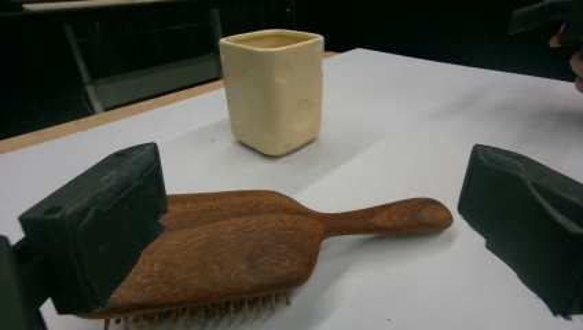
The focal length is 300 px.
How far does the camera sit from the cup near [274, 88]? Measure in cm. 26.4 centimetres
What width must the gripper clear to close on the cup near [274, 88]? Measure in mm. 98 millimetres
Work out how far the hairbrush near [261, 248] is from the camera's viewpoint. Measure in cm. 16.3 centimetres
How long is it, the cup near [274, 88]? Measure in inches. 5.5 inches
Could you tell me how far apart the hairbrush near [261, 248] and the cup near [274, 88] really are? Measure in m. 0.151 metres
